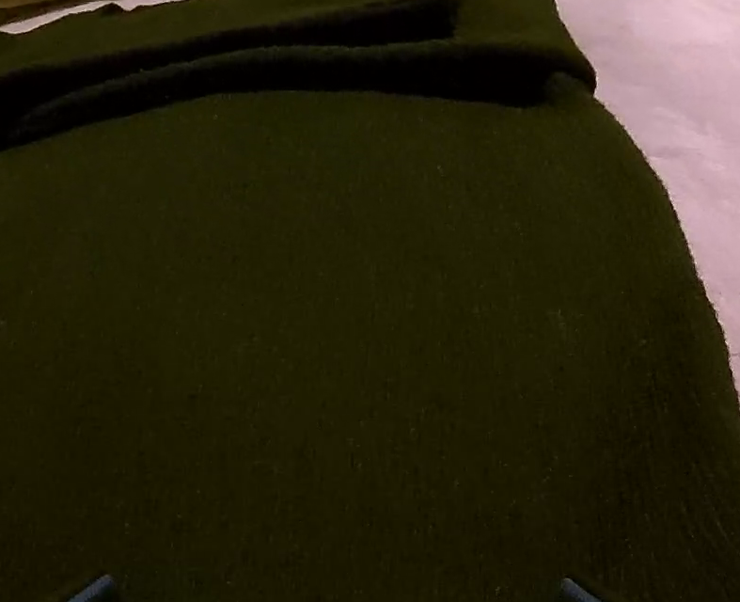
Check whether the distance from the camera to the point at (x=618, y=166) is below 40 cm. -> yep
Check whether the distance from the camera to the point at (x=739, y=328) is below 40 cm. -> yep
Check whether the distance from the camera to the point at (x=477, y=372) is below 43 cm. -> yep
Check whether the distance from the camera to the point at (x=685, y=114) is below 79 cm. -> yep
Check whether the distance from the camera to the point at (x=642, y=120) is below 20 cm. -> nope
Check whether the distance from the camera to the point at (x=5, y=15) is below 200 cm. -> yep
